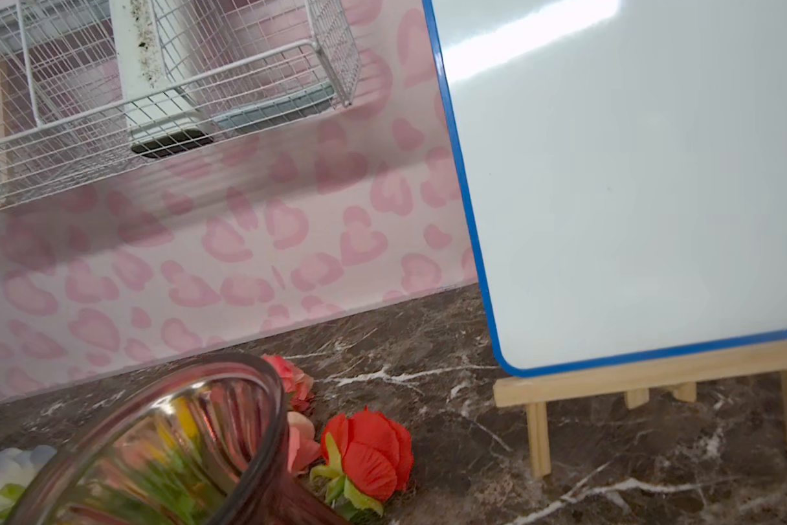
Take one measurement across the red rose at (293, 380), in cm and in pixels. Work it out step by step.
True size ≈ 6.2 cm
Opposite edges: (281, 357), (309, 408)
Size in the image = √((309 − 281)² + (408 − 357)²) = 58 px
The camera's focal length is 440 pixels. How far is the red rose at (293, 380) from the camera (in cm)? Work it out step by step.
Depth = focal length × true size ÷ size in the image = 440 × 6.2 ÷ 58 = 47.0 cm
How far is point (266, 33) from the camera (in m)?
0.44
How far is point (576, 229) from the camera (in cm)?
29.1
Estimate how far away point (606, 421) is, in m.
0.36
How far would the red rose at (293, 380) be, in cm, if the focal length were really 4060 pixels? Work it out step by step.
Depth = focal length × true size ÷ size in the image = 4060 × 6.2 ÷ 58 = 434.0 cm
